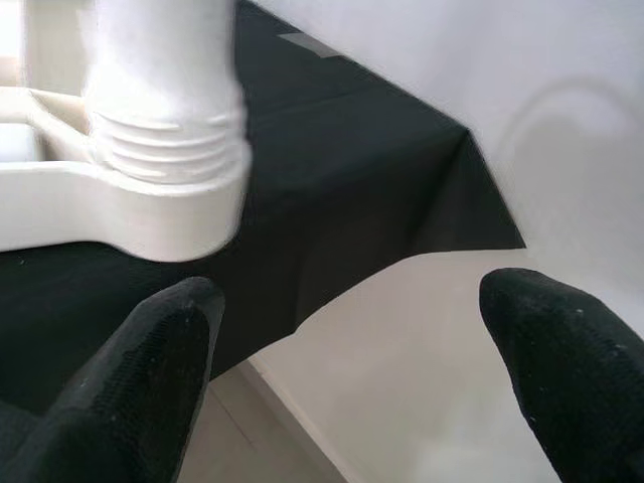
Query: How far from the camera would you say the leg at x=167, y=150 is in metres? Round it.
Result: ~0.16 metres
Query: quick check: the spot at pixel x=165, y=254 or the spot at pixel x=591, y=263 closer to cam?
Result: the spot at pixel x=165, y=254
Query: What's the camera's distance to the spot at pixel x=265, y=461 in metres? Round it.
Result: ~0.84 metres
Query: When you look at this photo, can you tell me which of the two, the spot at pixel x=202, y=221 or the spot at pixel x=409, y=32, is positioned farther away from the camera that took it?
Result: the spot at pixel x=409, y=32
